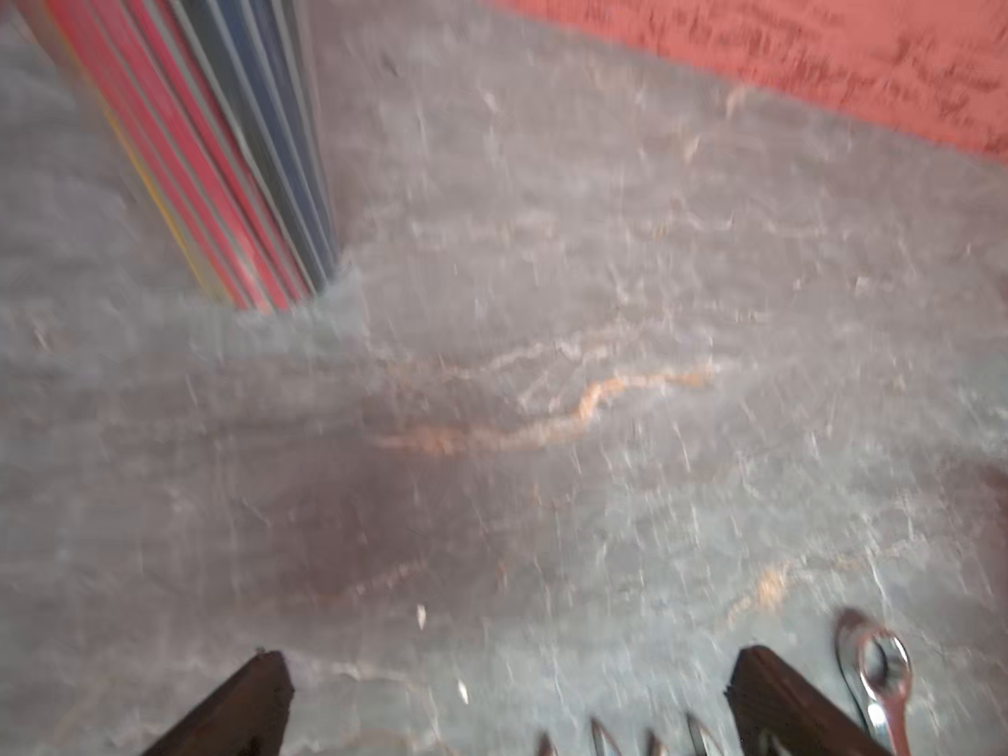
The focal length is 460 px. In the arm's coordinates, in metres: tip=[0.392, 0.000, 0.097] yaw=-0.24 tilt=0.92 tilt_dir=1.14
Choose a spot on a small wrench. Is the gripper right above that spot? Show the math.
Small wrench: at (881, 692)
Going straight down, the gripper lands at: (458, 655)
Error right in the picture ≈ 0.186 m
Error up in the picture ≈ -0.016 m
Picture right, in the arm's axes = (cos(yaw), sin(yaw)) = (cos(-0.24), sin(-0.24)) = (0.971, -0.238)
Picture up, in the arm's axes = (-sin(yaw), cos(yaw)) = (0.238, 0.971)
Move = error right × picture right + error up × picture up = 0.186 × (0.971, -0.238) + (-0.016) × (0.238, 0.971) = (0.177, -0.060) m
Target = tip + move = (0.392, 0.000) + (0.177, -0.060) = (0.569, -0.060) m
Length of the move = √(0.177² + (-0.060)²) = 0.187 m
Lined up (within 0.02 m)? 0.187 ≥ 0.02, so no
